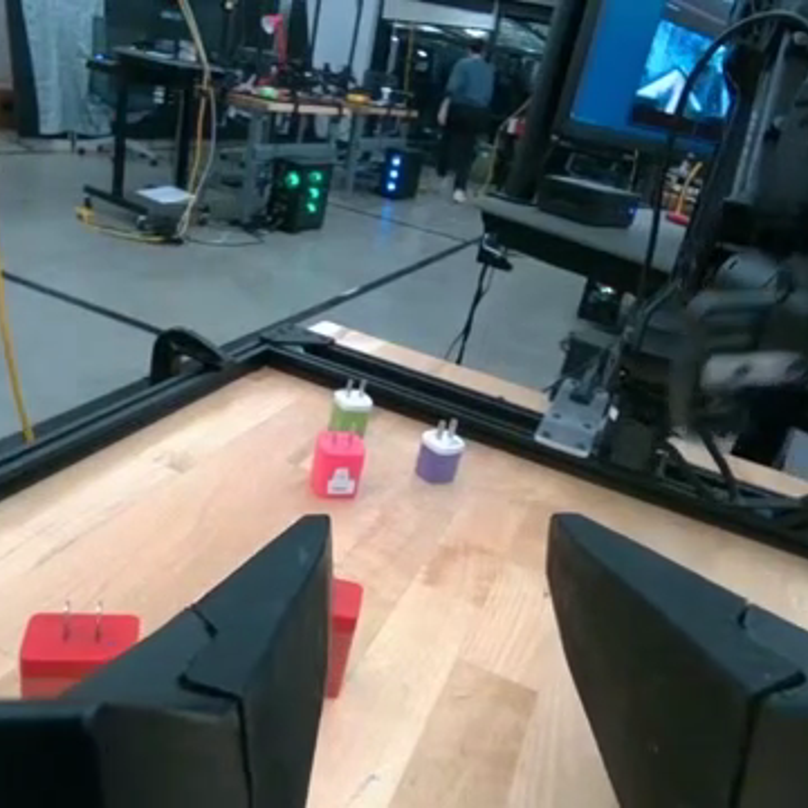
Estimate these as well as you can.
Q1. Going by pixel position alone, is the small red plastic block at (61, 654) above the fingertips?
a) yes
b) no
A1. b)

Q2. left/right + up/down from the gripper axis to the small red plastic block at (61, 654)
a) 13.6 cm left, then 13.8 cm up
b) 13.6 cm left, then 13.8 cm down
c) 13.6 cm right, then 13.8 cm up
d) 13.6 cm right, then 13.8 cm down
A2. b)

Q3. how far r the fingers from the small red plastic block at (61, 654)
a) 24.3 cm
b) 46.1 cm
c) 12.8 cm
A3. a)

